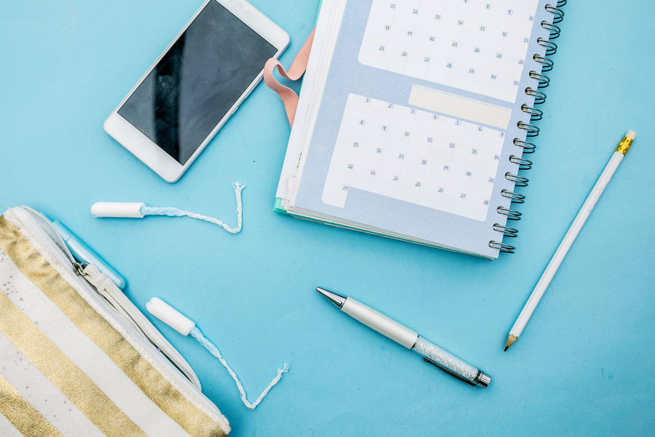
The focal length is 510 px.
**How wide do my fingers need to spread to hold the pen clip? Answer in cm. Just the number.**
0.3

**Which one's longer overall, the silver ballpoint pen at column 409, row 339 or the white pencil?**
white pencil

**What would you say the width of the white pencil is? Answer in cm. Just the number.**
0.8

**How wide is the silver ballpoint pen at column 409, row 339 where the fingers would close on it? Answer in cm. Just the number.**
1.2

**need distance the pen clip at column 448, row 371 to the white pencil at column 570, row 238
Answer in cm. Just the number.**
13.5

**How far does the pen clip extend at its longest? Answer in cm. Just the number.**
4.3

